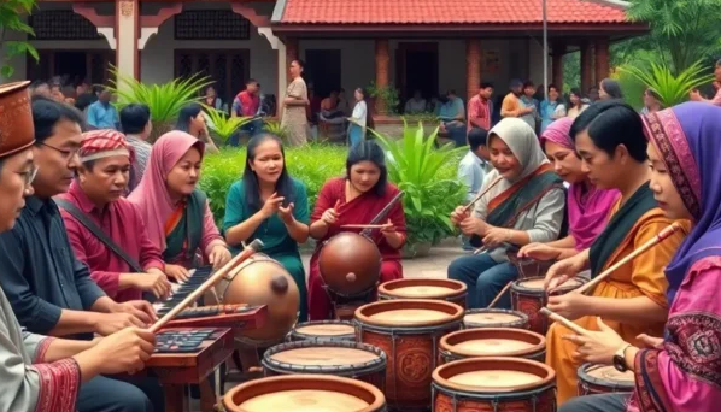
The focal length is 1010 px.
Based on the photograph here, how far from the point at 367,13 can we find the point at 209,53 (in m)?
4.30

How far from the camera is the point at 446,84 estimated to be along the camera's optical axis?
2090 cm

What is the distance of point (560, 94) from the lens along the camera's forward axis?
18.9 metres

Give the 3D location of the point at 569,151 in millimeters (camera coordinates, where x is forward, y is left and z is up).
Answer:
(5130, -1064, 279)

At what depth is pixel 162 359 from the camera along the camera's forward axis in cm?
348

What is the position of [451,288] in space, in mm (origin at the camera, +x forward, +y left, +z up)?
(5597, -506, -459)

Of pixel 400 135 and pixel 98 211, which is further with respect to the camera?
pixel 400 135

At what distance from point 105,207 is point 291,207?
4.99 feet

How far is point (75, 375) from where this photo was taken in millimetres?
2642

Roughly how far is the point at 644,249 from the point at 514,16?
49.3ft

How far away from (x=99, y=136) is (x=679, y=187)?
267cm

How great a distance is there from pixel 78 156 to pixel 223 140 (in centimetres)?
883

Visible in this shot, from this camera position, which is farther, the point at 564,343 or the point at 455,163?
the point at 455,163

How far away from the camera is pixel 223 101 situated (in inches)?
809

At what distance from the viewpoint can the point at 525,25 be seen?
17.8 meters

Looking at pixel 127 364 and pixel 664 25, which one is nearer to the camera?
pixel 127 364

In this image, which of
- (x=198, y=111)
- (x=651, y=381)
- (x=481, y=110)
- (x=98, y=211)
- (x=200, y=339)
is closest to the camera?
(x=651, y=381)

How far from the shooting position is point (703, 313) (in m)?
2.59

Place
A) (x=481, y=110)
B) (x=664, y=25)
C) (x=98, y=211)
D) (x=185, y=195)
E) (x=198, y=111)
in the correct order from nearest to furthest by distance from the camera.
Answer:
(x=98, y=211) → (x=185, y=195) → (x=198, y=111) → (x=481, y=110) → (x=664, y=25)

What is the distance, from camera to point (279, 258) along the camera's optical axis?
6.25 meters

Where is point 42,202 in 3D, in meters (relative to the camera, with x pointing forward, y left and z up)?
(3.81, 1.21, 0.01)

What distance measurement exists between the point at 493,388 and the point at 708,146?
1.53 meters

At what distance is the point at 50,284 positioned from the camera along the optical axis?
12.4 feet
